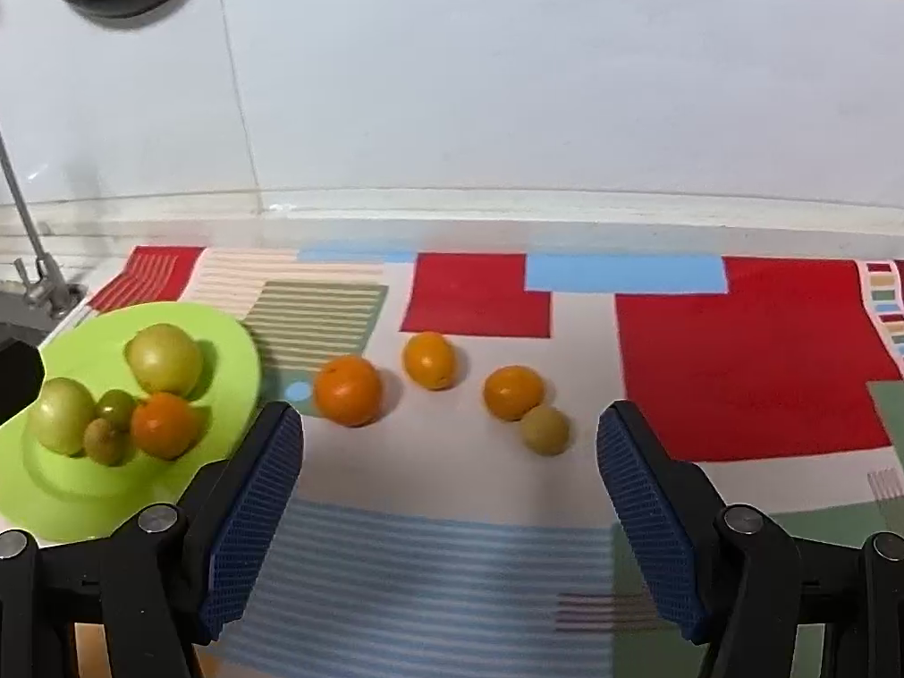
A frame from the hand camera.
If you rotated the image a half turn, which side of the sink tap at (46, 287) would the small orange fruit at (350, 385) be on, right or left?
Left

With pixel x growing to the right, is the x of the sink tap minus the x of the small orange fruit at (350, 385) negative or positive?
Negative

